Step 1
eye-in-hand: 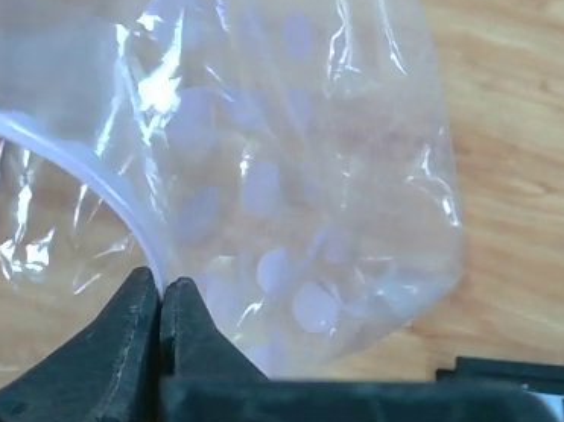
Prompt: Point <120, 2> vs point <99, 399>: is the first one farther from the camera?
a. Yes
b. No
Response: a.

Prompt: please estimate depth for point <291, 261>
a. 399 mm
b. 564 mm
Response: a.

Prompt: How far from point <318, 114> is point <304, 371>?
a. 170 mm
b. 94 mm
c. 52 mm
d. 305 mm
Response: a.

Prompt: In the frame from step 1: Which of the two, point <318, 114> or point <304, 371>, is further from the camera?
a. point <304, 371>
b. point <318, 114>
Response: b.

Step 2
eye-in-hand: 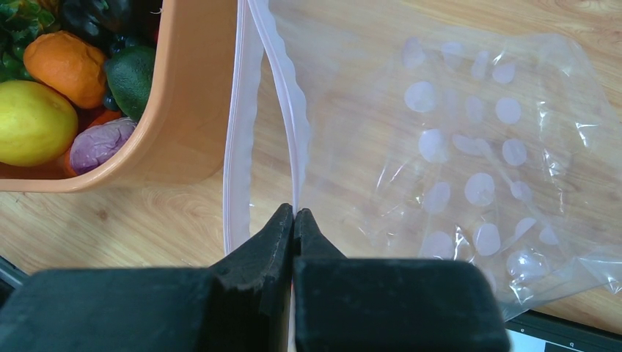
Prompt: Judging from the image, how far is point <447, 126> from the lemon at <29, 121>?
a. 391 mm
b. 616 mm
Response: a.

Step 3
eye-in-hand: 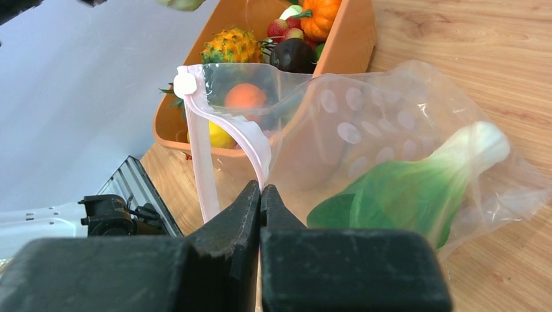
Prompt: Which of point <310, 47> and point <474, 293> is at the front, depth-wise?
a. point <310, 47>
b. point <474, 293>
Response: b.

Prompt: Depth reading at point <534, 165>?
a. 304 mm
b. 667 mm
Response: a.

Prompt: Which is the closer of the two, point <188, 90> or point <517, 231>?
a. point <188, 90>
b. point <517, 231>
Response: a.

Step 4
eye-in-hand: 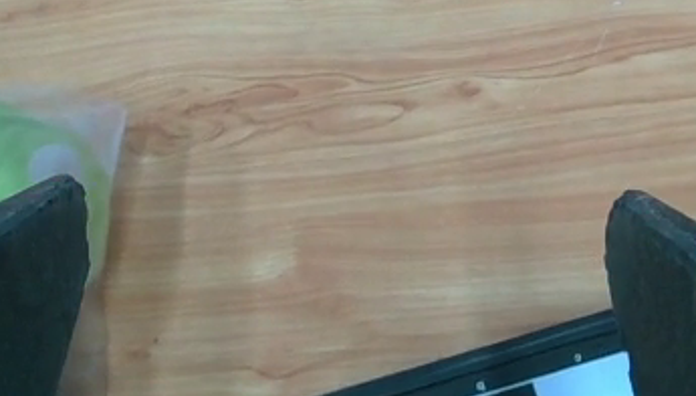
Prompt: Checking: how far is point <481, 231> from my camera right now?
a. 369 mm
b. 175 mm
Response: a.

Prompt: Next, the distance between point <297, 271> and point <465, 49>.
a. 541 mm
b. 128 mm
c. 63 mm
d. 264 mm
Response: b.

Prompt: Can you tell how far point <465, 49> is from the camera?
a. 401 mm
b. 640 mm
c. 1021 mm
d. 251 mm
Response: a.

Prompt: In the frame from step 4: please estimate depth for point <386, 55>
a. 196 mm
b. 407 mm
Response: b.

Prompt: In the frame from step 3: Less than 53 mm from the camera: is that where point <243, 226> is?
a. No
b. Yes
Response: a.

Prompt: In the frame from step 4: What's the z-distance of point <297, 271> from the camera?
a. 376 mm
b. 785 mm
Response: a.

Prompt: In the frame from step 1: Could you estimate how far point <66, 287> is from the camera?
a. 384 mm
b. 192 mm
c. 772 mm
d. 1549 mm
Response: a.

